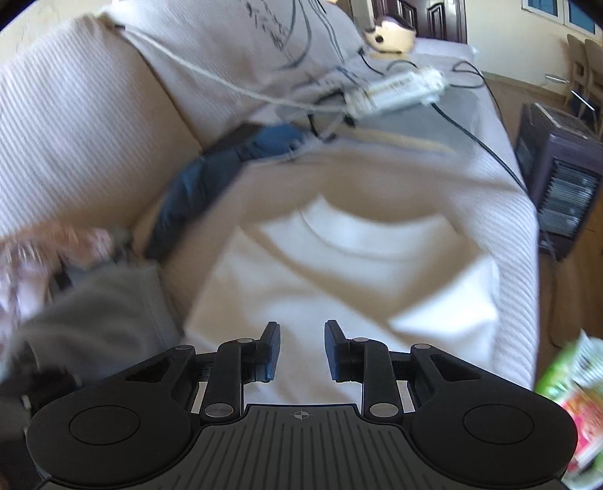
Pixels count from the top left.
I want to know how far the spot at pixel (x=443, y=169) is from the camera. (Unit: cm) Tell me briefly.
The spot at pixel (x=443, y=169) sits about 38.3cm away.
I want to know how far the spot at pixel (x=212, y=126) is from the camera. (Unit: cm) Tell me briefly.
The spot at pixel (x=212, y=126) sits about 55.1cm away.
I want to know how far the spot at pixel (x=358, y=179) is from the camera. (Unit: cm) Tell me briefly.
The spot at pixel (x=358, y=179) sits about 39.7cm away.
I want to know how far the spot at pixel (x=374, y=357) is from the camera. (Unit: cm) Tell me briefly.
The spot at pixel (x=374, y=357) sits about 8.0cm away.
